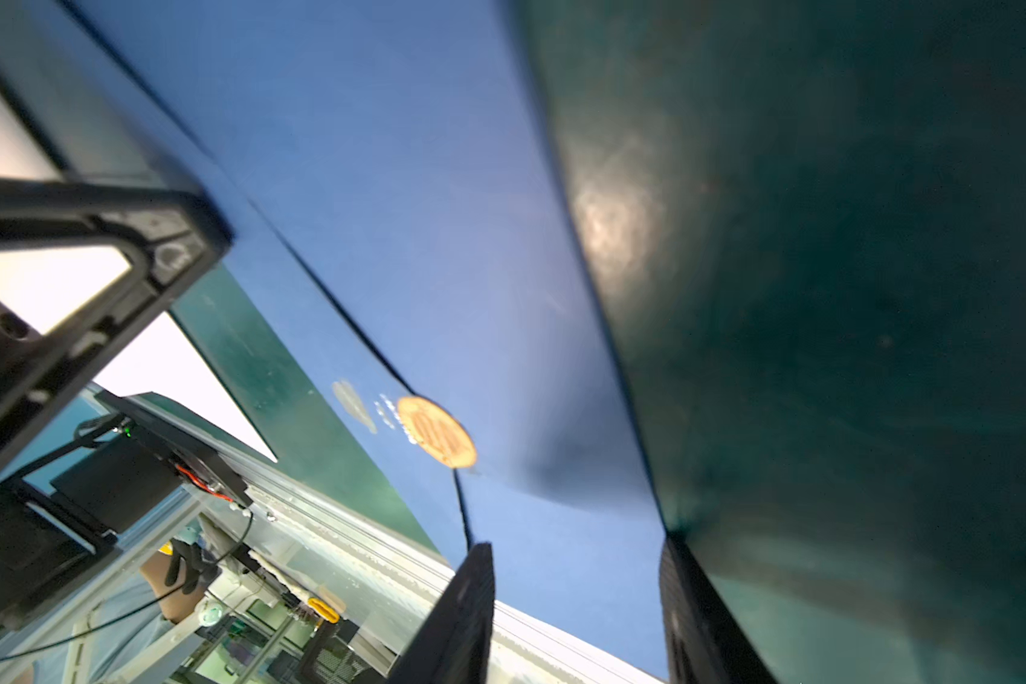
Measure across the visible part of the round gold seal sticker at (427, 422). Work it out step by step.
Physical size ~ 2.7 cm
Opposite edges: (402, 397), (470, 465)
Size in pixels = sqrt((470 - 402)**2 + (465 - 397)**2) = 96 px
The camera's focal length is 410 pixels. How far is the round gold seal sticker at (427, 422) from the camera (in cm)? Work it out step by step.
Distance = focal length * physical size / size in pixels = 410 * 2.7 / 96 = 11.5 cm
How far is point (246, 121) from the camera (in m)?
0.08
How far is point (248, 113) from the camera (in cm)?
7.4
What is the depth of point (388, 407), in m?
0.12
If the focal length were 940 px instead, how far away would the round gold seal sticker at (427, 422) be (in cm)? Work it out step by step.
Distance = focal length * physical size / size in pixels = 940 * 2.7 / 96 = 26.4 cm
